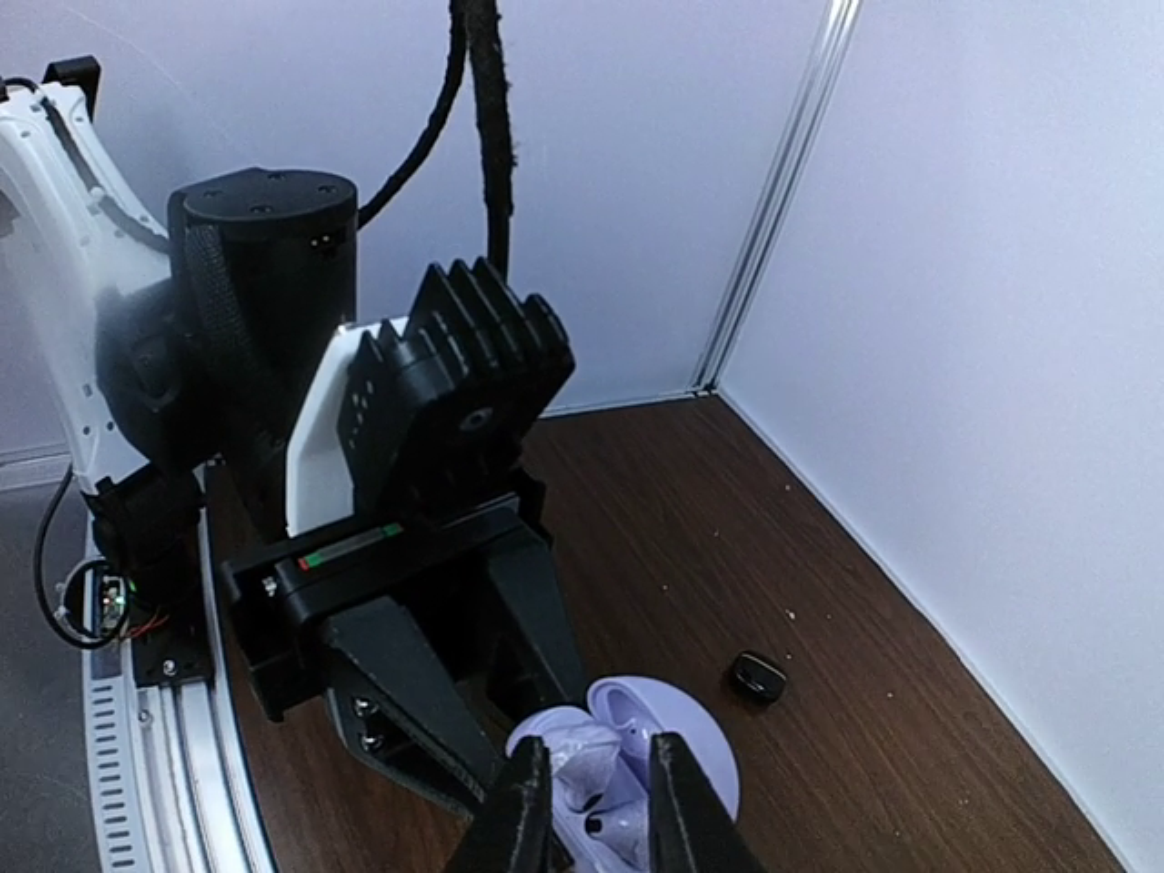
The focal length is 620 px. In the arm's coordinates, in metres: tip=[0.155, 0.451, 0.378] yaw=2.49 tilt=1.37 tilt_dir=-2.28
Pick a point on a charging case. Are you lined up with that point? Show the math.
Charging case: at (644, 708)
Going straight down, the gripper lands at: (563, 821)
Error right in the image: about 0.014 m
Error up in the image: about 0.022 m
Image right, in the arm's axes = (cos(yaw), sin(yaw)) = (cos(2.49), sin(2.49)) = (-0.795, 0.606)
Image up, in the arm's axes = (-sin(yaw), cos(yaw)) = (-0.606, -0.795)
Move = error right * image right + error up * image up = 0.014 * (-0.795, 0.606) + 0.022 * (-0.606, -0.795) = (-0.024, -0.009) m
Goal = tip + move = (0.155, 0.451) + (-0.024, -0.009) = (0.131, 0.442) m
Distance to move = sqrt((-0.024)^2 + (-0.009)^2) = 0.026 m
Lined up (within 0.02 m)? 0.026 >= 0.02, so no
